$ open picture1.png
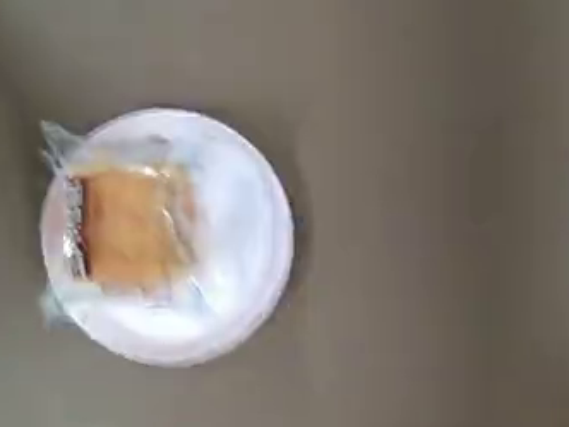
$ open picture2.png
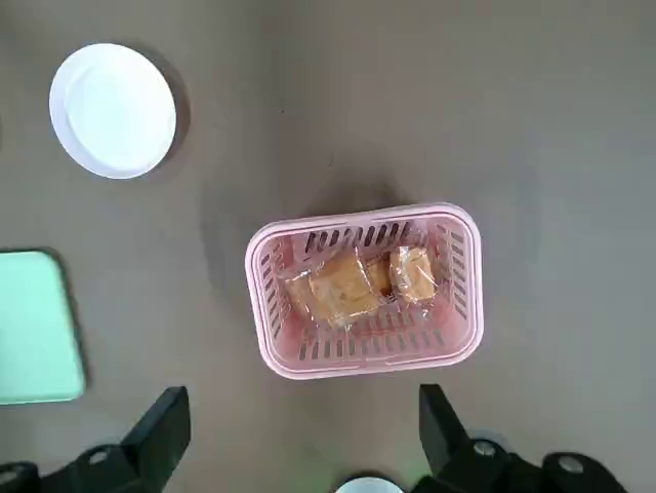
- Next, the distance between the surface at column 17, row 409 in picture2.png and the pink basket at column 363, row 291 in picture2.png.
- ~674 mm
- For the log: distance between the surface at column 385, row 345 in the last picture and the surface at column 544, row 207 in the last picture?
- ~320 mm
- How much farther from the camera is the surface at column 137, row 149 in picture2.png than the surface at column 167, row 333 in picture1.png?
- 85 mm
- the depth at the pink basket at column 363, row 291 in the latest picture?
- ~497 mm
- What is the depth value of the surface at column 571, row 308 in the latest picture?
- ~616 mm
